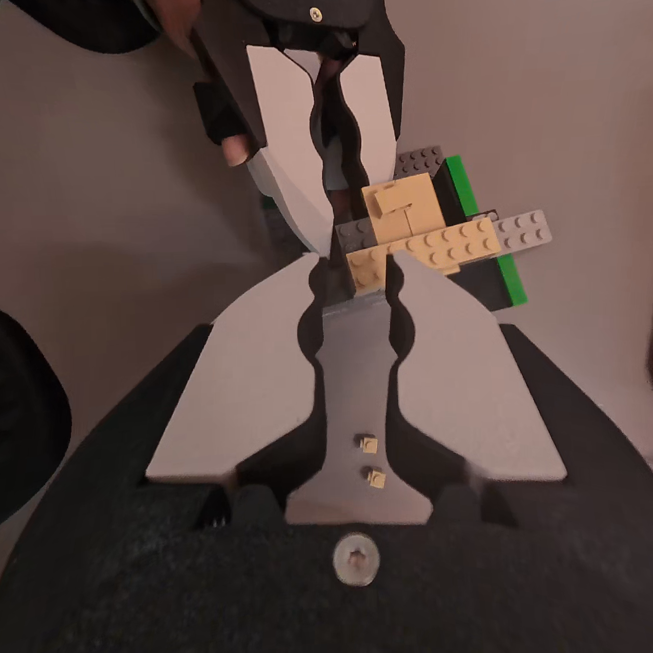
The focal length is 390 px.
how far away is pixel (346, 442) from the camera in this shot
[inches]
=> roughly 9.8 in
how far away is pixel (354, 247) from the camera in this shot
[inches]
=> roughly 6.5 in
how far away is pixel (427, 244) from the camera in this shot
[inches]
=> roughly 6.2 in
